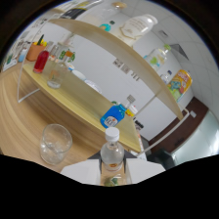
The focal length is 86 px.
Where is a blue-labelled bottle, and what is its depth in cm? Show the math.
Pixel: (113, 117)
Edges: (103, 126), (133, 97)
Apparent size = √((133 − 103)² + (126 − 97)²) = 42 px
Real size ≈ 9.7 cm
Depth = focal length × real size ÷ apparent size = 86 × 9.7 ÷ 42 = 19.9 cm
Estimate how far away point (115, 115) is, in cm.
19.3
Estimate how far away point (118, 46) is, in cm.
11.7
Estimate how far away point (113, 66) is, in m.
1.739
